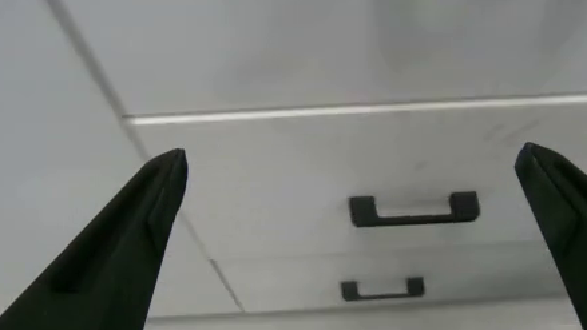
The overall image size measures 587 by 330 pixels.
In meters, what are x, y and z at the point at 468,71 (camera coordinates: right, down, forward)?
(0.101, -0.054, 0.251)

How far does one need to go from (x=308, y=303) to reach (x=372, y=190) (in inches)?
11.52

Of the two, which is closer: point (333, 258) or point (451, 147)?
point (451, 147)

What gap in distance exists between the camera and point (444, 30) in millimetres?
228

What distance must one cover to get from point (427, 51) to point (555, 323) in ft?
2.114

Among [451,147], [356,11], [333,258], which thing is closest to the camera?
[356,11]

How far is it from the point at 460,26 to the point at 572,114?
0.396 feet

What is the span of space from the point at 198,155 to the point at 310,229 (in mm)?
140

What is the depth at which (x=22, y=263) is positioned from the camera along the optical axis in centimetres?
43.0

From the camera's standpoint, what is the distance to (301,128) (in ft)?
0.929

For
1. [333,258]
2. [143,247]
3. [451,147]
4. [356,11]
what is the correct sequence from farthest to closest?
[333,258] > [451,147] > [356,11] > [143,247]

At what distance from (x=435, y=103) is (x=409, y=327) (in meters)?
0.525

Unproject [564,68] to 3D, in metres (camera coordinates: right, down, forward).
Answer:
(0.161, -0.057, 0.252)

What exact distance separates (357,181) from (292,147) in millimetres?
66

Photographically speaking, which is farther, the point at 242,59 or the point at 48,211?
the point at 48,211

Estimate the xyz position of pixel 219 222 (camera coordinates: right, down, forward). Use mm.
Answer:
(-61, 49, 377)

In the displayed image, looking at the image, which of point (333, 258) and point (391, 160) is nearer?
point (391, 160)

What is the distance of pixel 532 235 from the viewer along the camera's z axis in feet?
1.434

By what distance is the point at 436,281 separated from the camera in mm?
531

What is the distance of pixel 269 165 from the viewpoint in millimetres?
312

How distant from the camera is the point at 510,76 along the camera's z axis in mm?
255

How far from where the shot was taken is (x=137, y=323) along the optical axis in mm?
98

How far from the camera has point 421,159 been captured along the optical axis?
31.5 centimetres
